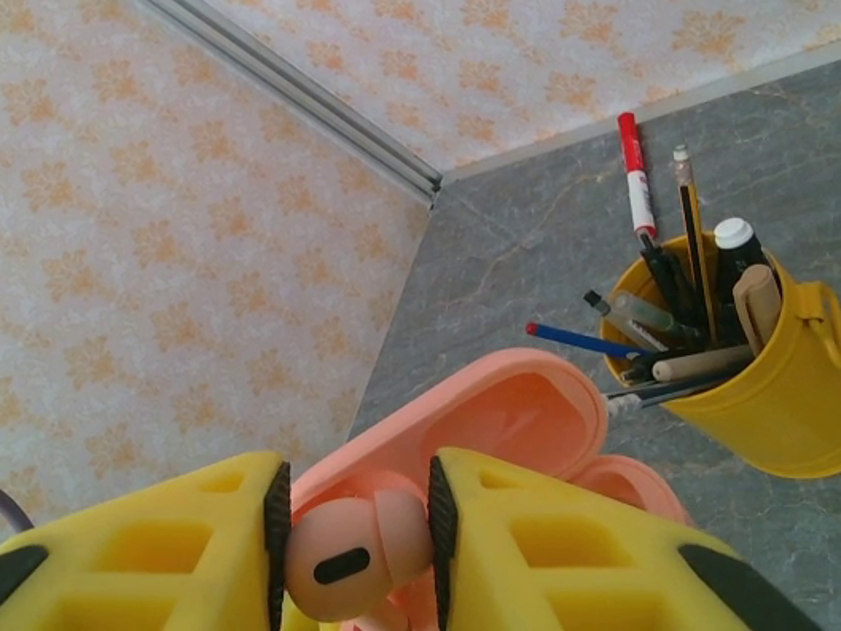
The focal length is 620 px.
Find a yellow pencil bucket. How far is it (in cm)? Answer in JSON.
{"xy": [787, 415], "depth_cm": 29.2}
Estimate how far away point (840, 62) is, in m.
0.441
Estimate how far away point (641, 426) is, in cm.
42.4
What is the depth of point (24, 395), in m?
0.615
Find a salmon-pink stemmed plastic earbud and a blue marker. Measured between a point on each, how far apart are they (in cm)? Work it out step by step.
Salmon-pink stemmed plastic earbud: pixel (355, 550), depth ≈ 8.5 cm
Blue marker: pixel (556, 335), depth ≈ 33.1 cm
Offset across the image ≈ 10.6 cm
Depth offset = 33.1 − 8.5 = 24.6 cm
Distance = √(offset across the image² + depth offset²) = √(10.6² + 24.6²) = 26.8 cm
